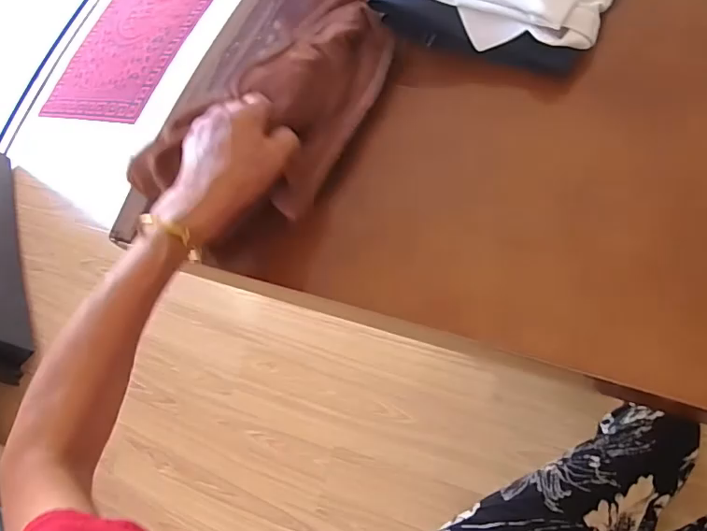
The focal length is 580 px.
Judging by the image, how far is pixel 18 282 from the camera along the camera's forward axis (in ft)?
5.768

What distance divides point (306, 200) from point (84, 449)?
0.830 ft

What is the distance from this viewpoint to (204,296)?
135.4 cm

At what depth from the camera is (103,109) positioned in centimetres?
170.7

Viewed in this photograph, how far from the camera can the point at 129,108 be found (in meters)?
1.655

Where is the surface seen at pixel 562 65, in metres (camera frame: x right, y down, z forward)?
(0.162, -0.170, 0.437)

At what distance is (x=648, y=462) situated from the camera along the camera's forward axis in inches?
19.56

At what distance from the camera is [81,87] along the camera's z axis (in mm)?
1778

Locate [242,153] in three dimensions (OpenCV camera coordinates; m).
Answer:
(-0.083, -0.082, 0.416)

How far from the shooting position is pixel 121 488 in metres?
1.173

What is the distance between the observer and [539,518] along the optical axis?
48.1 centimetres

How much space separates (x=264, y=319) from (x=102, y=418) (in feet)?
3.031

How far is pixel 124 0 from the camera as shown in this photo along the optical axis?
195.7 centimetres

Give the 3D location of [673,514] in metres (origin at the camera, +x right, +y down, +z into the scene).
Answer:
(0.548, 0.431, 0.830)
